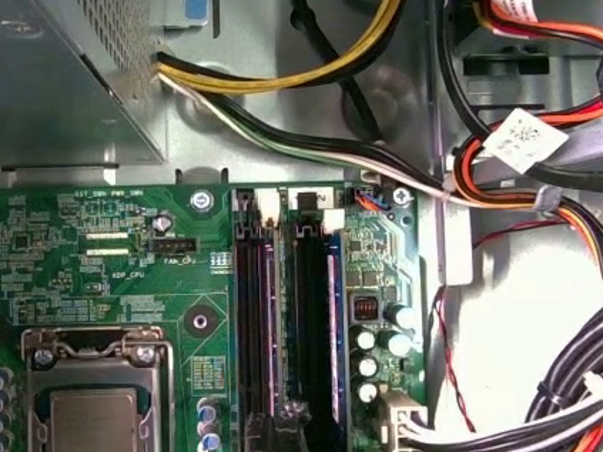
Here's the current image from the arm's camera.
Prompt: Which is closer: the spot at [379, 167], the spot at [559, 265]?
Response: spot at [379, 167]

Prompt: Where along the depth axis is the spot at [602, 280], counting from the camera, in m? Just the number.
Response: 0.182

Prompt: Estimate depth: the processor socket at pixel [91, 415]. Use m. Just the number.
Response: 0.189

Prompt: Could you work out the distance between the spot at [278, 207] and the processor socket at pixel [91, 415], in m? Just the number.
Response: 0.097

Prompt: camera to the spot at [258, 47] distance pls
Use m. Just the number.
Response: 0.217

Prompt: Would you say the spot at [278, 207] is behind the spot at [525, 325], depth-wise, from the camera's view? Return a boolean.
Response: False

